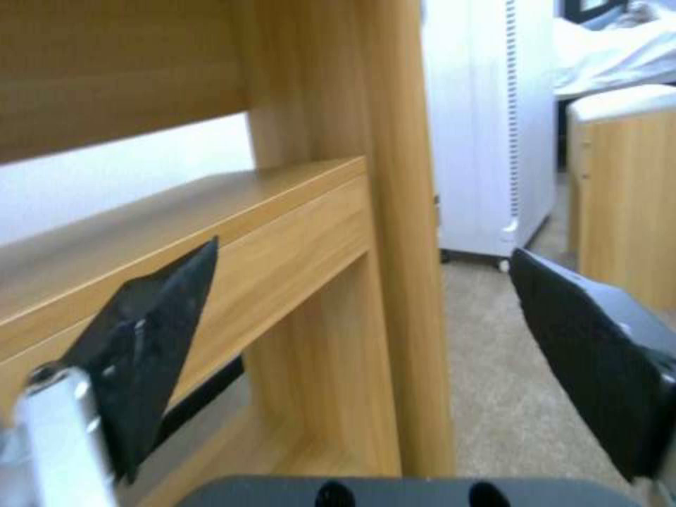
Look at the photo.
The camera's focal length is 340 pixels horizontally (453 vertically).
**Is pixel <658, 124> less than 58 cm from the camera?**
No

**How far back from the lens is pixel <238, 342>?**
30.8 cm.

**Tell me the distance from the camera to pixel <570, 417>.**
72.4 cm or so.

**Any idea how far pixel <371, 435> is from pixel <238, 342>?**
Approximately 31.9 cm.

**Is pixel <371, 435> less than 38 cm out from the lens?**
No

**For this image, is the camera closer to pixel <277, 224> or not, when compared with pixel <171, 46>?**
Yes

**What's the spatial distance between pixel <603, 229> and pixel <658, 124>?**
Close to 21.5 cm.

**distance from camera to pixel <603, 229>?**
91.3 cm, roughly.

